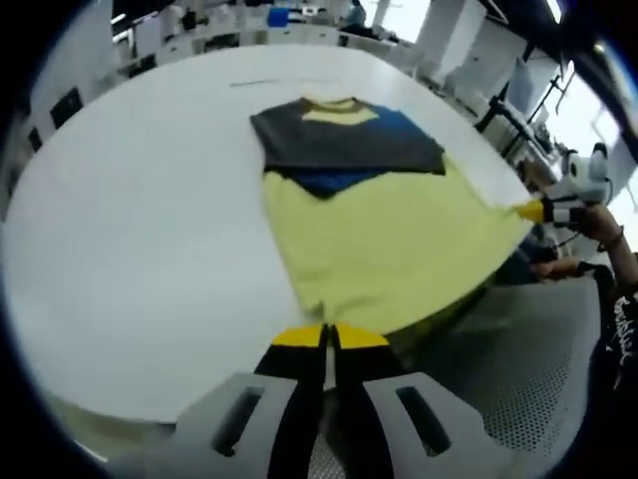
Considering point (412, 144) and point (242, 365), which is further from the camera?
point (412, 144)

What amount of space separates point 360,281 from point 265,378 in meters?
0.145

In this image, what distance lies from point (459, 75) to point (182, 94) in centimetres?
450.2

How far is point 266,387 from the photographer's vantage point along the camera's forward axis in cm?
5.4

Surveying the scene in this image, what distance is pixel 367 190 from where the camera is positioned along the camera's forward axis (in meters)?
0.259

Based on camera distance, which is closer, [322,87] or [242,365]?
[242,365]

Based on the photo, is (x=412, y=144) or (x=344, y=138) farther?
(x=412, y=144)

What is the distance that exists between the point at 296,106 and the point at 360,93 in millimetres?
207

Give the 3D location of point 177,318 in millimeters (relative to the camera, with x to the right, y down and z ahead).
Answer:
(-135, 76, 144)

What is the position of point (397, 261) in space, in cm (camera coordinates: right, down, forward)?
(7.4, 2.9, 21.4)

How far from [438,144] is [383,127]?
4.97 inches

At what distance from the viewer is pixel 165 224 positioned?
0.609 ft

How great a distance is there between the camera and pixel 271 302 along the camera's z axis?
0.172m

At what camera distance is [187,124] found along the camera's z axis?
27.8 centimetres

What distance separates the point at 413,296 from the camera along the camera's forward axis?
190mm

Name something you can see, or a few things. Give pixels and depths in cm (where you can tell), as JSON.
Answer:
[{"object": "white table", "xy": [130, 249]}, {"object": "garment", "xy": [385, 240], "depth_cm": 22.5}]

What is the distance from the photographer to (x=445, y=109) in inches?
21.84

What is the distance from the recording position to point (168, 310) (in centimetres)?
14.5
